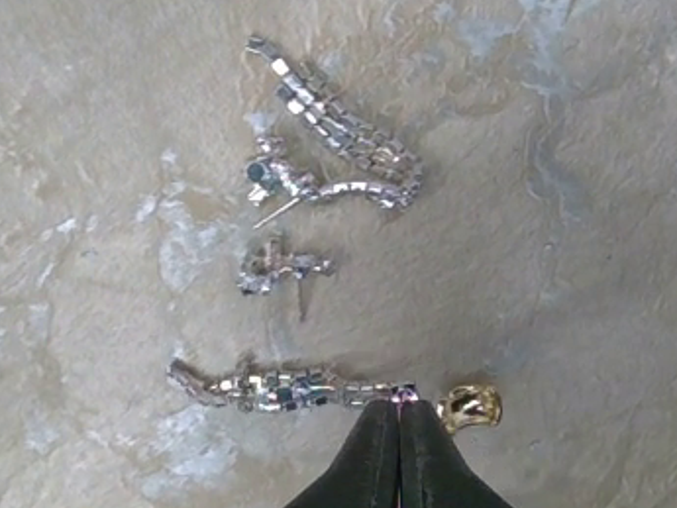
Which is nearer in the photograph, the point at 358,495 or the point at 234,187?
the point at 358,495

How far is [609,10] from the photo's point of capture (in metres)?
0.140

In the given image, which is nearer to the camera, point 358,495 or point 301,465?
point 358,495

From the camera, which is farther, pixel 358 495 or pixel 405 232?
pixel 405 232

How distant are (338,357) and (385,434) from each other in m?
0.042

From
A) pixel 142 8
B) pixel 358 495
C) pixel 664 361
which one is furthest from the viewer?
pixel 664 361

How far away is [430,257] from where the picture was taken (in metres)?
0.156

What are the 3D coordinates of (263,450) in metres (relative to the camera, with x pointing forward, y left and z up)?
(0.171, 0.015, -0.040)

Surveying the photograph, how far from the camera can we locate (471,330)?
0.527 ft

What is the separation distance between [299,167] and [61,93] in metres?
0.040

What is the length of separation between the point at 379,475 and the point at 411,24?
75 millimetres

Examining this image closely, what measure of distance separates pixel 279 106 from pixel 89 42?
0.104ft

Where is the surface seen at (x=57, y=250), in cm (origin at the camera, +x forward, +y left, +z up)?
(15.6, 4.9, 0.0)

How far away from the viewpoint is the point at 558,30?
142 millimetres

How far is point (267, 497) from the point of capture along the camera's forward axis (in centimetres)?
17.5

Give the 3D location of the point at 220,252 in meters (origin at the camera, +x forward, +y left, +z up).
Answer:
(0.156, 0.021, 0.000)

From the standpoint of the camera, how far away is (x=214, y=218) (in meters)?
0.154

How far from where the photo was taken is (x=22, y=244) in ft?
0.512

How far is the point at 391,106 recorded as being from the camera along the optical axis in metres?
0.146

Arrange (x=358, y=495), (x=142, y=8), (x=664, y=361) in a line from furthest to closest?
1. (x=664, y=361)
2. (x=142, y=8)
3. (x=358, y=495)

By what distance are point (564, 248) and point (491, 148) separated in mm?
23

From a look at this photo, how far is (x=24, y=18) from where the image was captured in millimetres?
143

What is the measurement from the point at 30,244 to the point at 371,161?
0.062m
